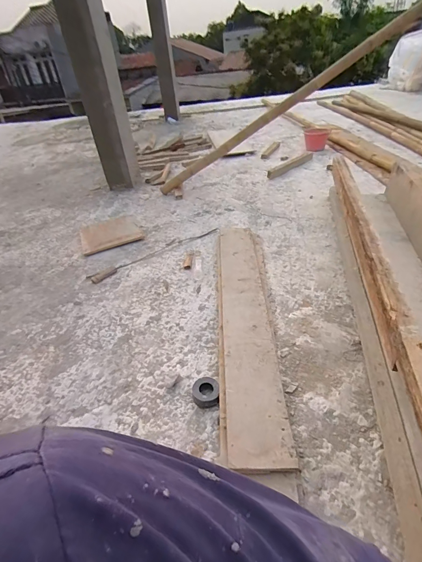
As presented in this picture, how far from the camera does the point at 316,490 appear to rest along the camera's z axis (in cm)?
74.6

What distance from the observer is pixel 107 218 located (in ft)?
6.672

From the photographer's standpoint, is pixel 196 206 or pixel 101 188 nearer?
pixel 196 206

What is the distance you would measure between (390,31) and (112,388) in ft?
7.229

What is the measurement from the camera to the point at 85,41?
6.238 feet

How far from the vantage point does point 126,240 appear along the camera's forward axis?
177.7cm

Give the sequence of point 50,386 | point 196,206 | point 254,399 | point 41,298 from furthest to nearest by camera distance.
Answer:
point 196,206 > point 41,298 > point 50,386 > point 254,399

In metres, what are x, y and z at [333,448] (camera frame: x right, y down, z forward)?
(0.312, 0.427, 0.819)

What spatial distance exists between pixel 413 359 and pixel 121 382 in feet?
2.685

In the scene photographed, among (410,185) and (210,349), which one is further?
(410,185)

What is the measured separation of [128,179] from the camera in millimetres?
2327

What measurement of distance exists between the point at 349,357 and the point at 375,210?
1053 mm

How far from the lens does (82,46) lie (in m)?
1.912

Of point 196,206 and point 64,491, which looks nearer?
point 64,491

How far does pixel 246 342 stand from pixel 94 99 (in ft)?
6.233

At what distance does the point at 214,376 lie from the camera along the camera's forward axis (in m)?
1.008

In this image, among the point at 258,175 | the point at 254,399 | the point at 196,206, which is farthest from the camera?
the point at 258,175

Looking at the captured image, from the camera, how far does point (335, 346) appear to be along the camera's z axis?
3.536 feet

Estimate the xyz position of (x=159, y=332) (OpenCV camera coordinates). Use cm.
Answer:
(-19.4, 19.4, 120.4)

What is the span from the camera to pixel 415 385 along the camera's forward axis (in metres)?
0.623

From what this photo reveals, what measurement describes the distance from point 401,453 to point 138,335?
868 millimetres

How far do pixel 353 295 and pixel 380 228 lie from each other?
0.609m

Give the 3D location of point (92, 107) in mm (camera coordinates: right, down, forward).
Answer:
(-767, -1123, 2076)
